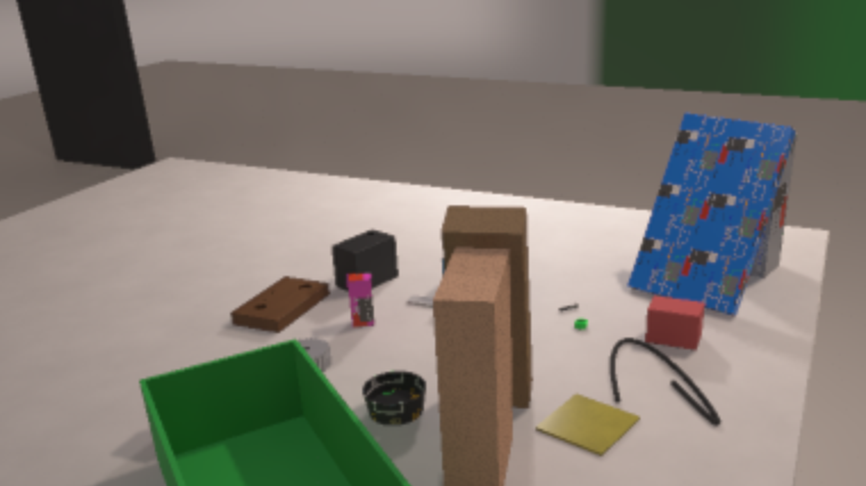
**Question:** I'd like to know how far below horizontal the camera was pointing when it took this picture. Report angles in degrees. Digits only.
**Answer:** 22

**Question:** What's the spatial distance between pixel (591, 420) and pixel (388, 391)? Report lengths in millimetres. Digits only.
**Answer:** 183

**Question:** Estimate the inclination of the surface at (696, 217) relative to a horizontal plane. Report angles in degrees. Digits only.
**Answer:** 56

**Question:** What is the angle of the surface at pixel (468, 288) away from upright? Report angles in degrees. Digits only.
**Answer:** 90

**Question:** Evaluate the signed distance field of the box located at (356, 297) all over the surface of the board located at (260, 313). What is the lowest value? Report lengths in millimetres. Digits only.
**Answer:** 58

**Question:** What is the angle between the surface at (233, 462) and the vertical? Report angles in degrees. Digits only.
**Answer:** 90

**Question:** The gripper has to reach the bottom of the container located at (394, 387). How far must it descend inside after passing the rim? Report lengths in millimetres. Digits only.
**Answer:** 18

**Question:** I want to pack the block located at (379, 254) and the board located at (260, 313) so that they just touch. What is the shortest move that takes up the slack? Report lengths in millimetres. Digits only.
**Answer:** 17

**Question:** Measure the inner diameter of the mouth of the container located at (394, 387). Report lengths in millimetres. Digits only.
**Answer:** 53

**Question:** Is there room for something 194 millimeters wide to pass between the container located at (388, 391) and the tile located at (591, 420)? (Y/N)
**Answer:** N

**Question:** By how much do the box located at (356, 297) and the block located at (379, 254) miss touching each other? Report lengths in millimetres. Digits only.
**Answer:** 62

